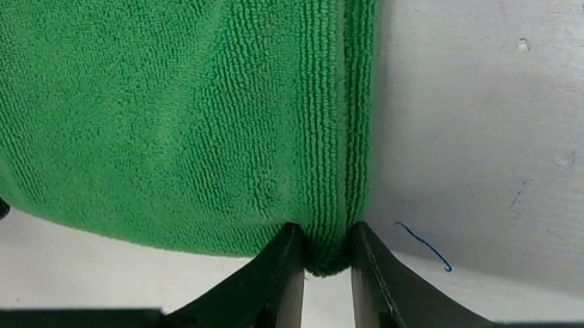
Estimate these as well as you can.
forward gap from the fingertips along the tool axis to the towel @ (154, 37): 32 mm
the towel @ (154, 37) horizontal side vs hand: left
